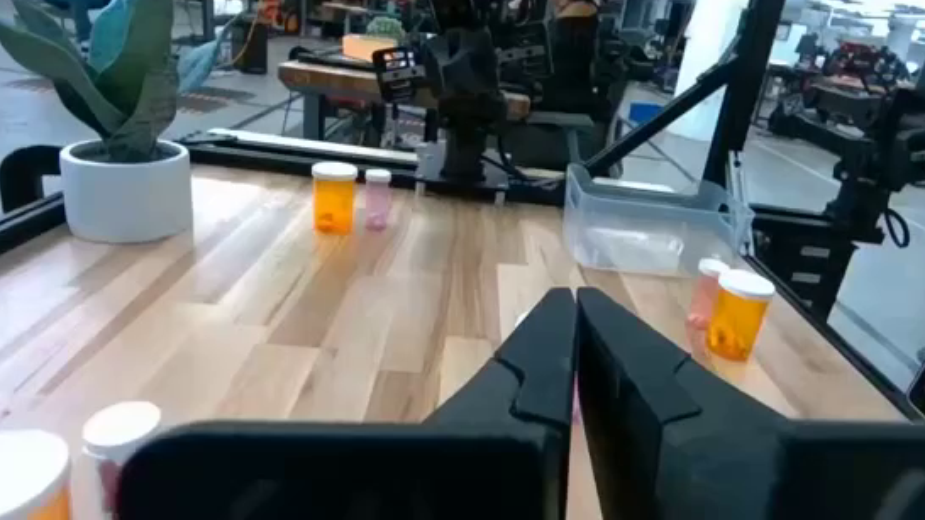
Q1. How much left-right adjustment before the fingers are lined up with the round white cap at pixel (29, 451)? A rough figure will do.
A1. 0.21 metres to the left

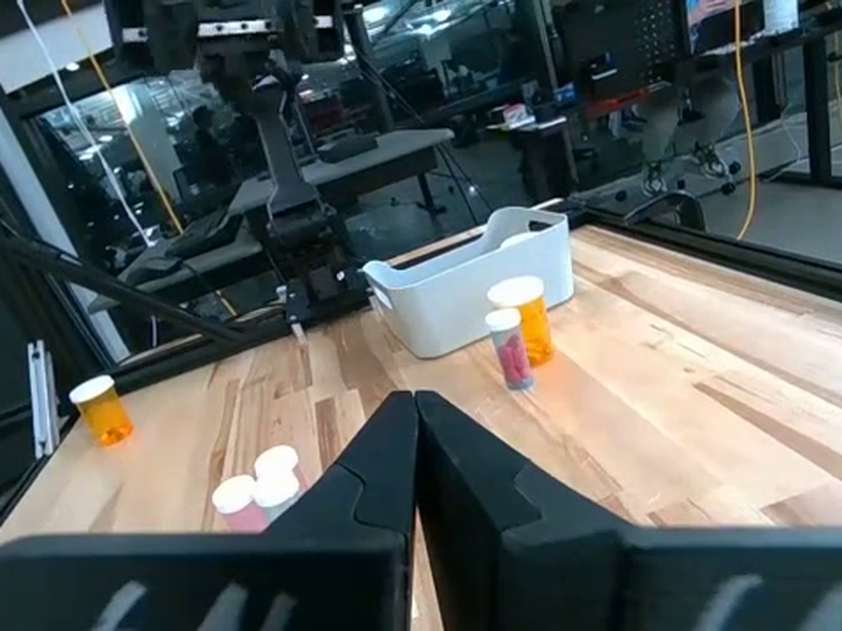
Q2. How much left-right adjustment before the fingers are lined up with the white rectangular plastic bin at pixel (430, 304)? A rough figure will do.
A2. 0.05 metres to the right

